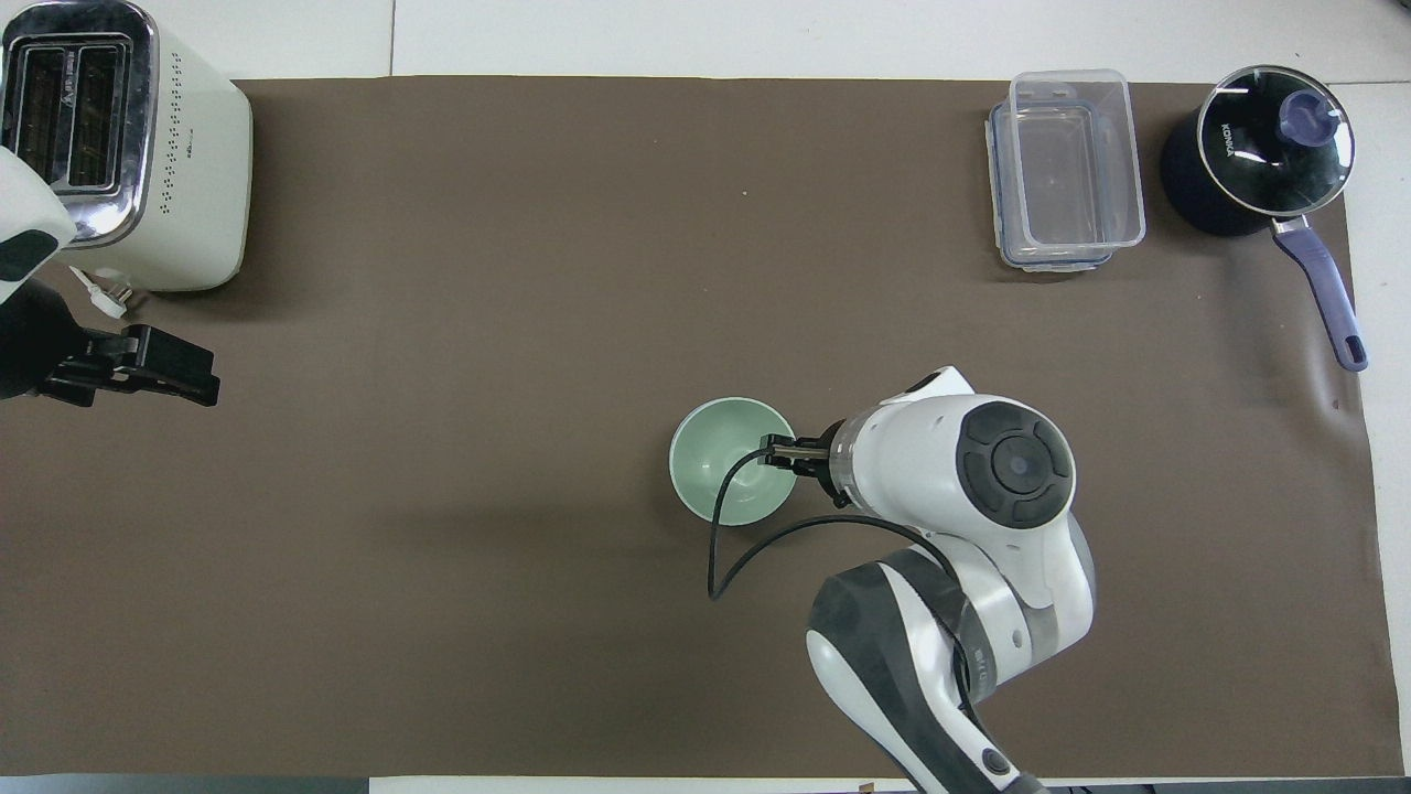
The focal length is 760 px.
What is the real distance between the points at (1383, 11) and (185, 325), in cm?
147.6
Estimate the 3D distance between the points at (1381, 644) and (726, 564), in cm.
71.5
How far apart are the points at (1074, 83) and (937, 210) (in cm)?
22.3
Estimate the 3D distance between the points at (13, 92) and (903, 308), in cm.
92.1
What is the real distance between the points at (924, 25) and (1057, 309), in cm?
37.7
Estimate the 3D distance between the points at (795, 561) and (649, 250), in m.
0.392
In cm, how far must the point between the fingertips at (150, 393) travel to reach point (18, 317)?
15.1
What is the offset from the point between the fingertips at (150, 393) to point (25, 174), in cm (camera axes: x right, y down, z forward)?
5.8, -10.8, -16.4
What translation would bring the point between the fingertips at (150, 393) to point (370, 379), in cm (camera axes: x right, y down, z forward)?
2.0, -1.7, 31.2
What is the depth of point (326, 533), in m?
0.839
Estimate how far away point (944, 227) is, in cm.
88.1
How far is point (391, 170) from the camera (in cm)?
88.7
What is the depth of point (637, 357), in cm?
87.0
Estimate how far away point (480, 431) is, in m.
0.853
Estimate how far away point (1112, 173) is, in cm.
88.3
